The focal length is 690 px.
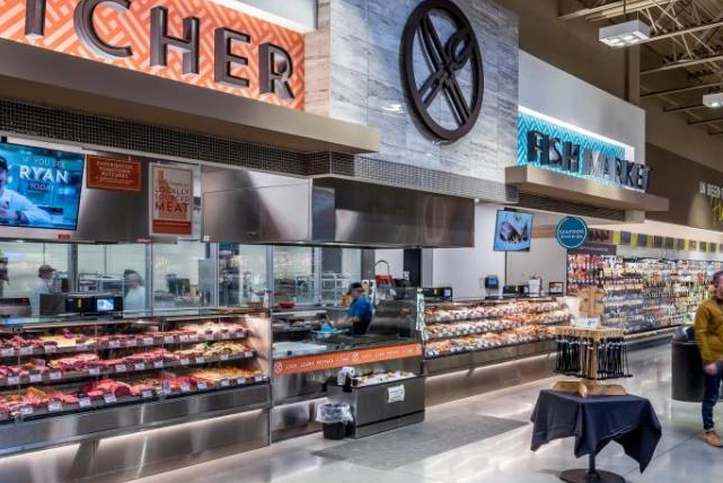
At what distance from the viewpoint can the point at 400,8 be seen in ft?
28.5

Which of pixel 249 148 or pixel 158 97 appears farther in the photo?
pixel 249 148

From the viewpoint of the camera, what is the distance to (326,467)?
610cm

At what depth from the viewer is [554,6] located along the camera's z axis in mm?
13042

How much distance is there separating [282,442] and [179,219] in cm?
247

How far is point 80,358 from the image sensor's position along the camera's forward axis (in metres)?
5.47

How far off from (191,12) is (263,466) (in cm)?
437

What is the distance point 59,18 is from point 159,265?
6143mm

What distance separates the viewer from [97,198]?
6.50m

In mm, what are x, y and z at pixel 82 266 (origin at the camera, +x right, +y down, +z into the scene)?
(-4033, 371, 9845)

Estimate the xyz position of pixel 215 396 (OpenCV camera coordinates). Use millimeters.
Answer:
(-1340, 1424, 6249)

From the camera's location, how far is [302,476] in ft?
19.0

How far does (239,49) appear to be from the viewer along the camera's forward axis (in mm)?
7226

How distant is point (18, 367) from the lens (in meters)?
5.13

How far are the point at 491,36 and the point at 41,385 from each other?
7.93 meters

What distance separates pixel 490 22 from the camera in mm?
10430

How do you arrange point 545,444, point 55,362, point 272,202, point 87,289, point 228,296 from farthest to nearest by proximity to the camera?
point 228,296, point 87,289, point 272,202, point 545,444, point 55,362

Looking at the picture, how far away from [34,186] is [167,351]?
180 cm

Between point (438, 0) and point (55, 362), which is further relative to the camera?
point (438, 0)

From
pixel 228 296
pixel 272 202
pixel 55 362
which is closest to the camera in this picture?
pixel 55 362

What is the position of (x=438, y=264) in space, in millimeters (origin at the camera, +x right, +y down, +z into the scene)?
(1190, 374, 10969)

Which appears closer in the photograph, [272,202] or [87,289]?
[272,202]

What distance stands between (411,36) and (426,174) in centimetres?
170
